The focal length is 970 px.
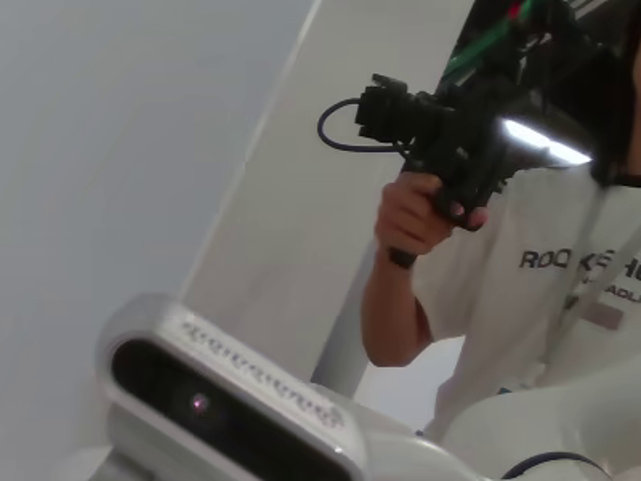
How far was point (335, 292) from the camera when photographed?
1876 mm

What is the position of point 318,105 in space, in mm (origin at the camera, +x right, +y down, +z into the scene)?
(-4, -265, 1900)

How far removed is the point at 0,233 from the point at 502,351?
0.614 metres

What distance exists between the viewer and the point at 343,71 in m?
1.916

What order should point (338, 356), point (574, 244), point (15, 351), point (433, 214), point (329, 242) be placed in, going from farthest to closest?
1. point (338, 356)
2. point (329, 242)
3. point (574, 244)
4. point (433, 214)
5. point (15, 351)

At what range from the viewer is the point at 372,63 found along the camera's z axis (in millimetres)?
1931

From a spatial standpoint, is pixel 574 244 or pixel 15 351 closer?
pixel 15 351

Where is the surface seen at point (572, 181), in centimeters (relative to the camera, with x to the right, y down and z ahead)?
(29.7, -7.0, 119.0)

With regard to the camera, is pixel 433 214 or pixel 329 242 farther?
pixel 329 242

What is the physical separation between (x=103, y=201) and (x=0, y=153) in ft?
0.295

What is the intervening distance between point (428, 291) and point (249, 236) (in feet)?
2.193

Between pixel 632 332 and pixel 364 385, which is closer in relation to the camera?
pixel 632 332

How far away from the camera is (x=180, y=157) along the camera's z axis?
0.795 meters

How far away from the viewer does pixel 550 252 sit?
1.156 meters

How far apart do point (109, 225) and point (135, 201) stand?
0.029m

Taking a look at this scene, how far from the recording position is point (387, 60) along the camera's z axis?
6.359 ft

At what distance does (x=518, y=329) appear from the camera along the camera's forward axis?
1.142m

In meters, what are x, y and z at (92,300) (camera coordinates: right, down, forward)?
(-0.183, 0.049, 0.775)

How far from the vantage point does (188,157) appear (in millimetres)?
797

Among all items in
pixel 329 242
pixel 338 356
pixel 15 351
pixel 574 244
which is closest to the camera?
pixel 15 351

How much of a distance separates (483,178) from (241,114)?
0.248 metres

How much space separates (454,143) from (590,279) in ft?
0.957

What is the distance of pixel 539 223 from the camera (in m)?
1.184
